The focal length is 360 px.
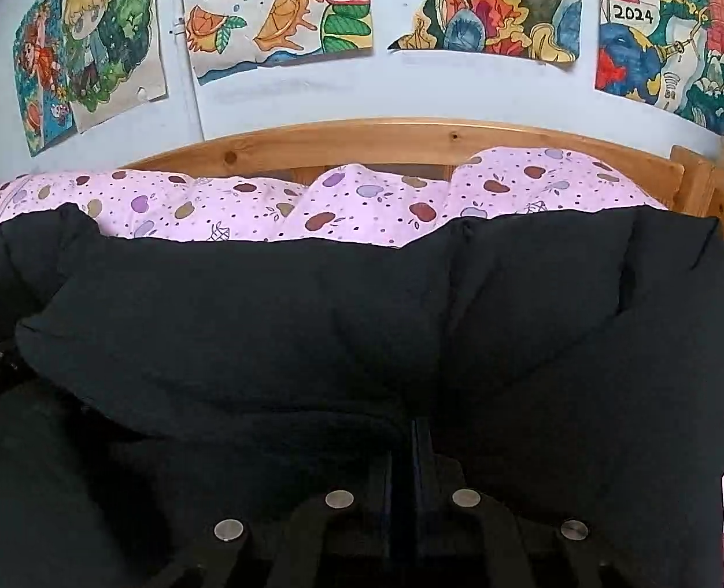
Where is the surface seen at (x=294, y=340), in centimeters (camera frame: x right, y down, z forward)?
(-2.3, 1.6, 12.0)

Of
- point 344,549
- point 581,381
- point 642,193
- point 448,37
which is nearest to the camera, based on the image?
point 344,549

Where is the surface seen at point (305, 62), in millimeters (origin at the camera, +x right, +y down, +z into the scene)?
(-80, -304, 391)

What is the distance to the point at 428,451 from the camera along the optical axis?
8.8 cm

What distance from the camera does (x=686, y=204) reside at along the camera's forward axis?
0.984 ft

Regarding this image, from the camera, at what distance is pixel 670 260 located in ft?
0.28

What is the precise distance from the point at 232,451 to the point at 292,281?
0.07 m

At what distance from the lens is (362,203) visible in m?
0.23

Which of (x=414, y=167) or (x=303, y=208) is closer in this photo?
(x=303, y=208)

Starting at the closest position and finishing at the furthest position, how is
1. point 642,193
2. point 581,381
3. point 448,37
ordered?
point 581,381
point 642,193
point 448,37

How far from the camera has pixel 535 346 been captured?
9.9 cm

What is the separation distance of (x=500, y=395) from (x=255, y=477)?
80mm

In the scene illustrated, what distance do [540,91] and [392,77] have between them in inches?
7.28

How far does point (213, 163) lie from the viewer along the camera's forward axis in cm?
43.4

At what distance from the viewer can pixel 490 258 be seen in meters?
0.13

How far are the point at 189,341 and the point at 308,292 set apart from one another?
47 millimetres

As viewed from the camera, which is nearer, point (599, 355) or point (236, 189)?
point (599, 355)

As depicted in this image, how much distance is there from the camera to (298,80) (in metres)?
0.41

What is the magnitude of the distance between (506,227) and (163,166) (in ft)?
1.62

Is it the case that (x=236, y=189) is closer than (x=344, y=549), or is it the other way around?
(x=344, y=549)

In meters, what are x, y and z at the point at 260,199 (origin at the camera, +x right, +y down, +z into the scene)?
(-0.075, -0.071, 0.252)

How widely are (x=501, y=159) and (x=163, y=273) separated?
0.866ft

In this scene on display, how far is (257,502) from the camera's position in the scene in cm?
9.2
